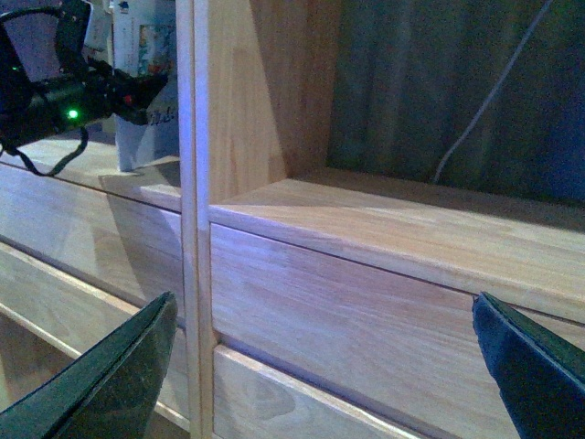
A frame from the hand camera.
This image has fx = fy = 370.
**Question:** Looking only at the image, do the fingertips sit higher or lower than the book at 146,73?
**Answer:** In the image, the fingertips appear lower than the book at 146,73.

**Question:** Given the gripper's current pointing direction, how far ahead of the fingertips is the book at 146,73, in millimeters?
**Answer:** 375 millimeters from the fingertips.

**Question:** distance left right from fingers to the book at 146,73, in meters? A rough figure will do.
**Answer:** My estimate is 0.18 meters left.

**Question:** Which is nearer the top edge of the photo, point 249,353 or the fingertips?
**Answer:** The fingertips are closer to the top edge than point 249,353.

